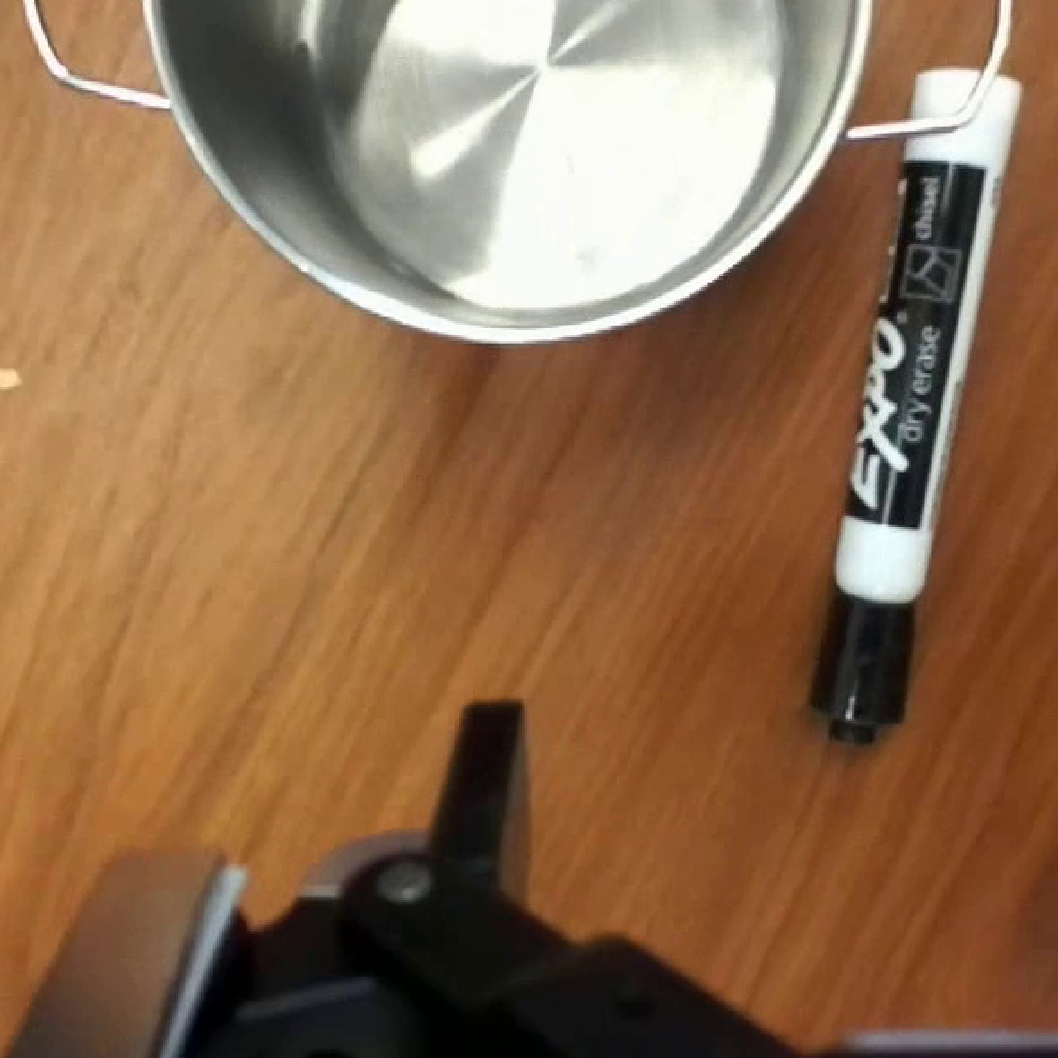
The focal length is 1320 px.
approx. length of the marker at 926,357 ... 12.0 cm
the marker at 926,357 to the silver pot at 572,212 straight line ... 6.8 cm
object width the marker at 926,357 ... 1.7 cm
